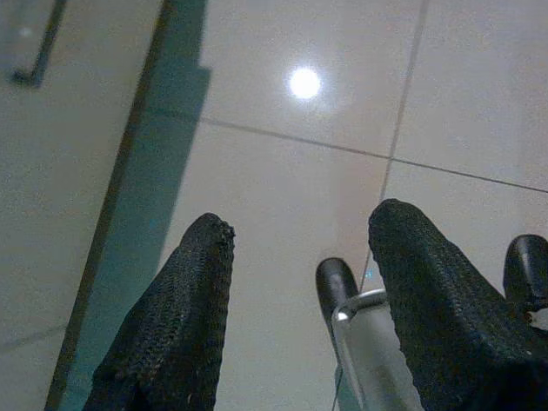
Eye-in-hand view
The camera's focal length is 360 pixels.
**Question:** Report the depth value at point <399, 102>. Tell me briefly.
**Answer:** Depth: 66.4 cm.

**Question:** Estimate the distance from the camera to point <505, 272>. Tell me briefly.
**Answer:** About 62.8 cm.

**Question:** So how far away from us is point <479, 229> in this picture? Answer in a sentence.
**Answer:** It's about 63.3 cm away.

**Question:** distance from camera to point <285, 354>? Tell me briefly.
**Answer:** 62.2 cm, roughly.

